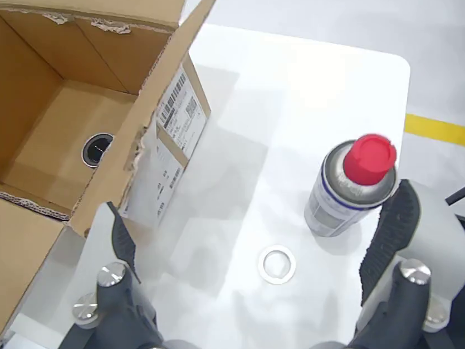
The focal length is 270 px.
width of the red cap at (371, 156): 4 centimetres.
